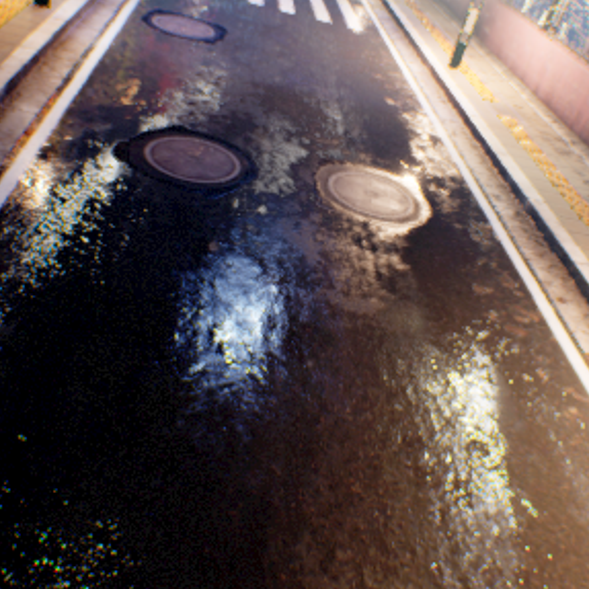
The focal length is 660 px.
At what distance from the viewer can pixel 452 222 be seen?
7.45 m

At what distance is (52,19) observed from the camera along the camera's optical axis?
353 inches

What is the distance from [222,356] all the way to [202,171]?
110 inches

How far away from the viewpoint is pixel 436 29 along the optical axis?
49.0 ft

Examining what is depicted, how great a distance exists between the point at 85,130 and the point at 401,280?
3.77 metres

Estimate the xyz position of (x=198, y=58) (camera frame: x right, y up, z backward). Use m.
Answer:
(-1.47, 3.67, -9.79)

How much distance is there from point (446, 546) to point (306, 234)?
3267 mm

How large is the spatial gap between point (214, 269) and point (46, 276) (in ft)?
4.35

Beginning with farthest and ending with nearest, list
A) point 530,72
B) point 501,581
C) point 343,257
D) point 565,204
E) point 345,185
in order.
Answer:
1. point 530,72
2. point 565,204
3. point 345,185
4. point 343,257
5. point 501,581

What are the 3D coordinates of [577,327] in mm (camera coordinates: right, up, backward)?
(2735, -283, -6291)

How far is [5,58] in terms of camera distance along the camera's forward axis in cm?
753

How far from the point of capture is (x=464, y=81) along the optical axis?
11.8m

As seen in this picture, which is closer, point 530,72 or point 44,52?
point 44,52

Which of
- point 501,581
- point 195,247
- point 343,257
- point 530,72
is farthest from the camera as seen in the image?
point 530,72

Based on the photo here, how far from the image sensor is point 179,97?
8.41 m

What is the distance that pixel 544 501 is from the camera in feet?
14.8

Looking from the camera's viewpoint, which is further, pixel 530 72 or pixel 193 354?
pixel 530 72

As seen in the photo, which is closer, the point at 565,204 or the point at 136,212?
the point at 136,212

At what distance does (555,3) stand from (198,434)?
11.3 metres

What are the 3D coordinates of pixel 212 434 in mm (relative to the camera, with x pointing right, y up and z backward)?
(-504, -842, -4287)

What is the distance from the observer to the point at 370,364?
5165mm

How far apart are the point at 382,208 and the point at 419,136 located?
2686 mm

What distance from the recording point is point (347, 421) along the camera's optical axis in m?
4.64
